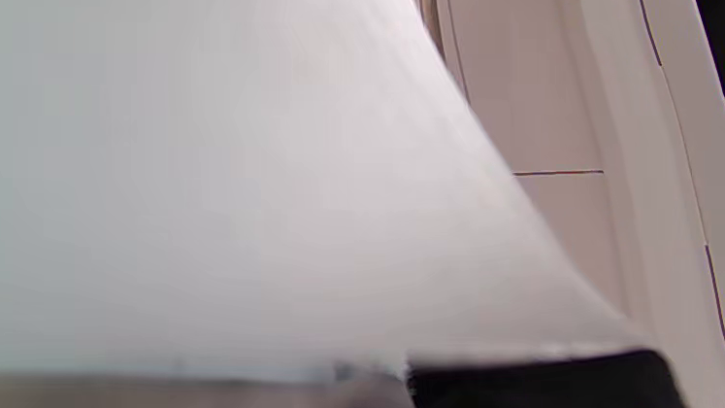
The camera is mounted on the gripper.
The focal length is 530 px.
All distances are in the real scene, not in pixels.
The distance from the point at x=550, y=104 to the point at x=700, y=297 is 31 cm.
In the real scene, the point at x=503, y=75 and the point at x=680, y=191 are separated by 29 cm, point to point.
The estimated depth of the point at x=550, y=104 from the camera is 81 cm.
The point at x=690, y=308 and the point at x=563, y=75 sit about 36 cm from each other.
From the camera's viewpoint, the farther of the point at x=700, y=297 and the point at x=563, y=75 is the point at x=563, y=75.
